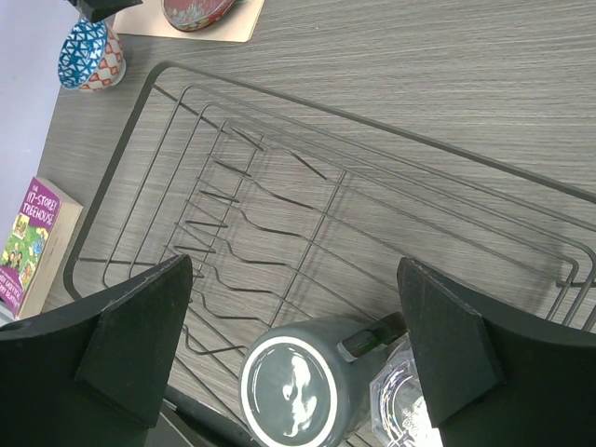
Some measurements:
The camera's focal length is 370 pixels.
Operator: Which is farther out, pixel (406,163) or pixel (329,377)?
Robot: It's pixel (406,163).
Operator: What is the distance between the camera and pixel (132,357)? A rough figure will do.
Robot: It's about 10cm away.
Operator: what depth is pixel (43,268) at
A rough figure will do.
Robot: Around 55cm.
Operator: which one closer to camera, pixel (301,322) or pixel (95,144)?
Robot: Pixel (301,322), it seems.
Operator: Give the depth of pixel (119,157) relative to the camera. A rough figure will do.
Robot: Looks like 54cm.
Operator: Estimate, in the real 3D scene, the distance from pixel (95,144) to pixel (406,163). A rough figure will do.
Robot: roughly 49cm
Operator: how far is pixel (301,322) from pixel (119,157) in real life
A rough figure will do.
Robot: Roughly 42cm in a straight line.
